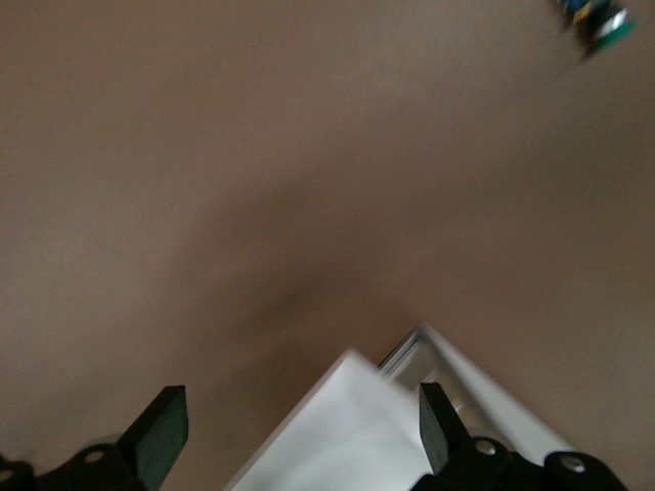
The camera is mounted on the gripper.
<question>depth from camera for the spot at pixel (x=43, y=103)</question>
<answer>40.3 centimeters</answer>
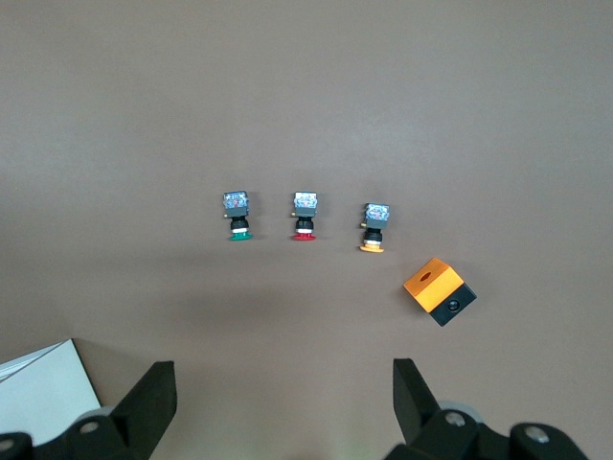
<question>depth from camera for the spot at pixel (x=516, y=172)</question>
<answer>60.5 centimeters</answer>
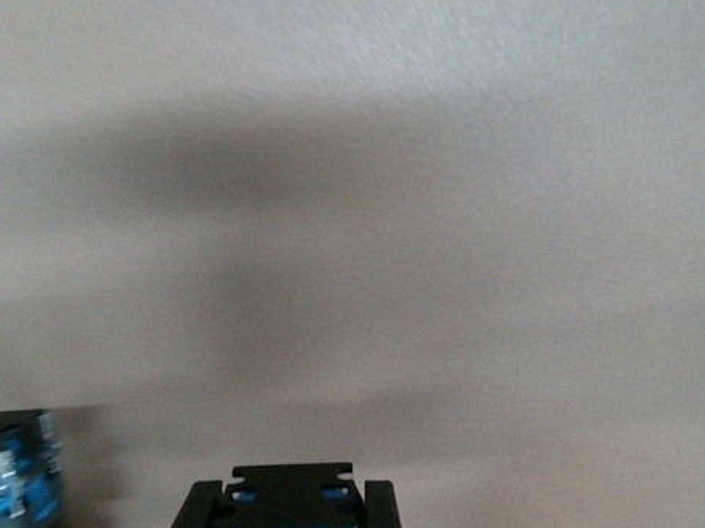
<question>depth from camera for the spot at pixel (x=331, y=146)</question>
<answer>18.4 centimeters</answer>
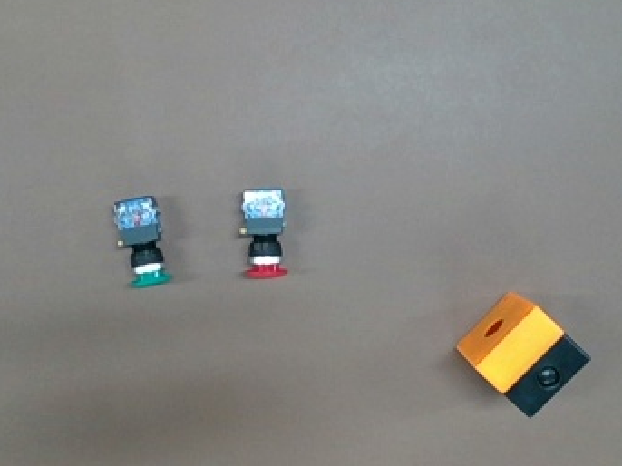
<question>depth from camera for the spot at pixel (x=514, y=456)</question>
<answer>66.6 centimeters</answer>
